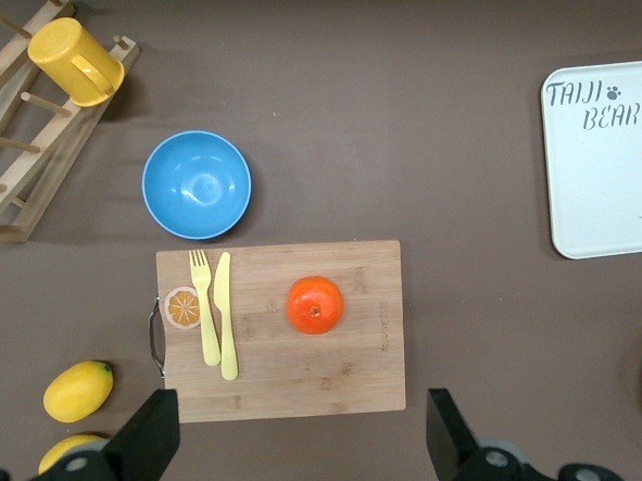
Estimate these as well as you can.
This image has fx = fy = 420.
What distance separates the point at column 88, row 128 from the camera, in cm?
56.4 cm
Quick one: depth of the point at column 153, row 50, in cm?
57.2 cm
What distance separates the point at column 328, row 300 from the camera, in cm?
52.5 cm
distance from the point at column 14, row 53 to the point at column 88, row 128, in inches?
4.5 in
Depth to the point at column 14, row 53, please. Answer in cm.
52.5 cm
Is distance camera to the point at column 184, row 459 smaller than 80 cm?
yes
